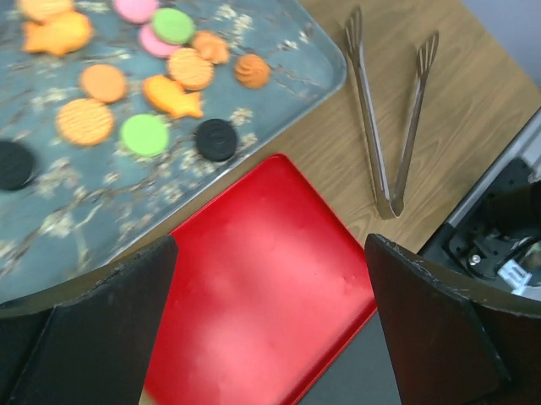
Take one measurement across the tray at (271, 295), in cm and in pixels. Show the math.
Actual size ≈ 24.9 cm
Edge pixels: (146, 389), (343, 227)
Size in the image = √((343 − 146)² + (389 − 227)²) = 255 px
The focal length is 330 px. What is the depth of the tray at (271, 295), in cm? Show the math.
Distance from the camera = focal length × actual size / size in the image = 330 × 24.9 / 255 = 32.2 cm
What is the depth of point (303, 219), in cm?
36.2
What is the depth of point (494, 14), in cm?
53.5
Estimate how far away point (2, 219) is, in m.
0.28
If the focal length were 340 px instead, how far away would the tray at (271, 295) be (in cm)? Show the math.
Distance from the camera = focal length × actual size / size in the image = 340 × 24.9 / 255 = 33.2 cm
